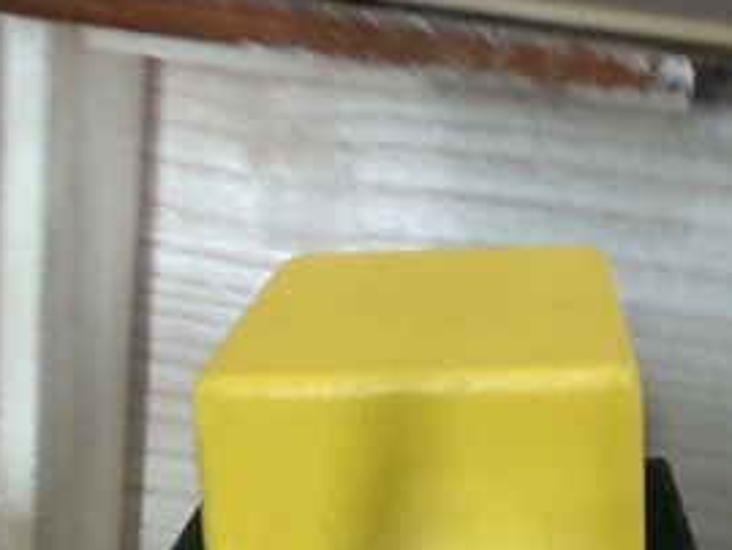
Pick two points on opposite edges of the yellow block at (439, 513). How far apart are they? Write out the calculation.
Physical size ≈ 4.9 cm
Edges: (201, 524), (647, 504)
Apparent size = √((647 - 201)² + (524 - 504)²) = 446 px
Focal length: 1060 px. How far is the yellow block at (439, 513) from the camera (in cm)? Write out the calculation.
Distance from the camera = focal length · physical size / apparent size = 1060 · 4.9 / 446 = 11.6 cm
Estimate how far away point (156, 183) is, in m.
0.275
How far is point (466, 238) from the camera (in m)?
0.272
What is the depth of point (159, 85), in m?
0.269
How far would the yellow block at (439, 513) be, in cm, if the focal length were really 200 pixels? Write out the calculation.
Distance from the camera = focal length · physical size / apparent size = 200 · 4.9 / 446 = 2.2 cm
